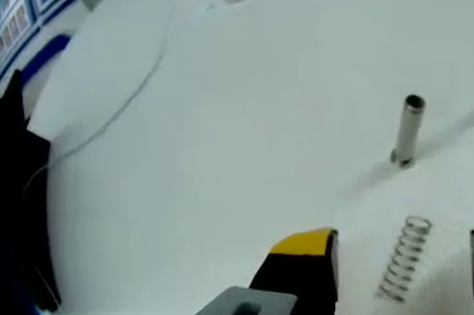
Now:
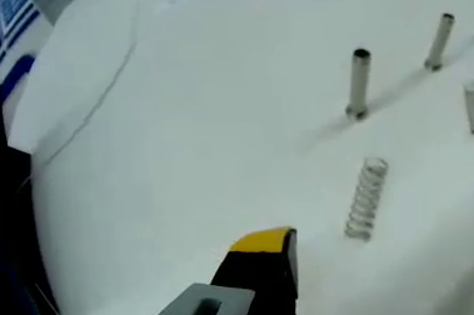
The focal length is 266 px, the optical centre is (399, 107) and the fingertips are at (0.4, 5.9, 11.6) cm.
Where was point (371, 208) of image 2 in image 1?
[407, 270]
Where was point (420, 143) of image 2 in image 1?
[468, 198]
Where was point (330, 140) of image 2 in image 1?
[371, 187]
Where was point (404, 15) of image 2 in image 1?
[457, 47]
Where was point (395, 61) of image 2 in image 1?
[447, 101]
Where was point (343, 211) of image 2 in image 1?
[378, 271]
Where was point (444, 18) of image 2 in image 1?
out of view
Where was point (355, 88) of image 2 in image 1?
[403, 135]
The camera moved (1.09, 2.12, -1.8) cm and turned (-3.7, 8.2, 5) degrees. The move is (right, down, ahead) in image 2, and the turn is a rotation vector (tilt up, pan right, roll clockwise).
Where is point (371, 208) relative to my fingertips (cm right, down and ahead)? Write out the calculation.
In image 1: (407, 270)
Lens distortion: too large to triangulate
Depth by eye ≈ 15.8 cm
Right of the camera ≈ -1.8 cm
Down from the camera ≈ 6.3 cm
From the fingertips = (right, down, depth) − fingertips = (-1.8, 6.3, 15.8) − (0.4, 5.9, 11.6) = (-2.2, 0.4, 4.2) cm
Is that point where the fingertips would close? no
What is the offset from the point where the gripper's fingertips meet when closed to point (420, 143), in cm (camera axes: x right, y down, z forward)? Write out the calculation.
In image 1: (468, 198)
Lens distortion: too large to triangulate
Depth by eye ≈ 19.8 cm
Right of the camera = (x − centre x) × depth ÷ focal length = (420 − 399) × 19.8 ÷ 266 = 1.6 cm
Down from the camera = (y − centre y) × depth ÷ focal length = (143 − 107) × 19.8 ÷ 266 = 2.7 cm
From the fingertips = (right, down, depth) − fingertips = (1.6, 2.7, 19.8) − (0.4, 5.9, 11.6) = (1.2, -3.2, 8.2) cm
Is that point where the fingertips would close? no
